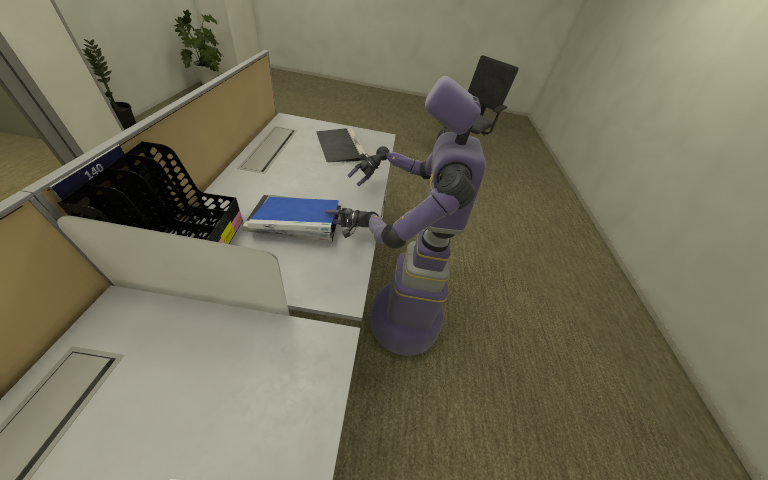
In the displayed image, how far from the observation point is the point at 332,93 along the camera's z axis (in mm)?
4186

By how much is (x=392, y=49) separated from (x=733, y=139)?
3905mm

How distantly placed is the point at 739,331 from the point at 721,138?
4.026 feet

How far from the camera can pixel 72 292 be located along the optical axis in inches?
31.37

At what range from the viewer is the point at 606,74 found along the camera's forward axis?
3.013 meters

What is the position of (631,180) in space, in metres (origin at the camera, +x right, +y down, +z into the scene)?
(2.174, -0.523, 2.470)

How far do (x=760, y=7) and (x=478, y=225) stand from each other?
84.60 inches

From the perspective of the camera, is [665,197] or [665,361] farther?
[665,197]

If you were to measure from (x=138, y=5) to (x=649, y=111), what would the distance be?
4912 millimetres

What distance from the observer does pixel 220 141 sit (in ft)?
4.426

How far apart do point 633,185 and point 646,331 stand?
1248 mm

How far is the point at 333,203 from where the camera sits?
4.077 feet

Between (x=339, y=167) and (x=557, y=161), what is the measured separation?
3.286 meters

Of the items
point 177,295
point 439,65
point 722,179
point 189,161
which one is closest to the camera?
point 177,295

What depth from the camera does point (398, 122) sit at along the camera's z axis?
380.7 centimetres

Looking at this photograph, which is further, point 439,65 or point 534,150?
point 439,65

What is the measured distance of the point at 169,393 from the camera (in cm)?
71.7

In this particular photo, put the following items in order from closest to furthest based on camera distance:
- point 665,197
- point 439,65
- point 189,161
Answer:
1. point 189,161
2. point 665,197
3. point 439,65

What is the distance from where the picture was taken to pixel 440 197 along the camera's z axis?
815 millimetres

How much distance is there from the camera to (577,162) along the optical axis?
3229 millimetres

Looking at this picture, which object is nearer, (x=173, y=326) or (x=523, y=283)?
(x=173, y=326)

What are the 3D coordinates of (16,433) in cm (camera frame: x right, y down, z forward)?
(-81.7, 43.0, 62.5)

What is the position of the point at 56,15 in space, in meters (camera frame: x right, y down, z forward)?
(-2.190, -1.501, 1.880)
